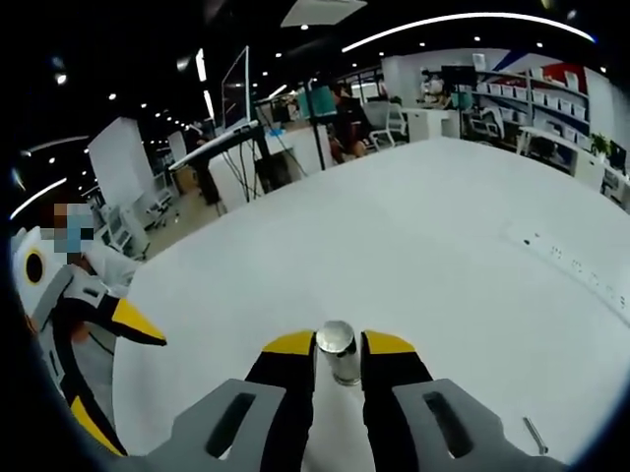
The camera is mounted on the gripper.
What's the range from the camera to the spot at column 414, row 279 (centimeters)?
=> 19.4 cm
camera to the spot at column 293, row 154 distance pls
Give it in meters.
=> 1.905 m
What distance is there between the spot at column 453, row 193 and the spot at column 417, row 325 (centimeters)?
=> 27.3 cm
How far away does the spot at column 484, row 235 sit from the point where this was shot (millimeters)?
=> 218 mm
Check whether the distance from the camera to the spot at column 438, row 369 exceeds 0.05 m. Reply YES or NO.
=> YES
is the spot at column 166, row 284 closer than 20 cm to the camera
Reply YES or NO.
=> NO
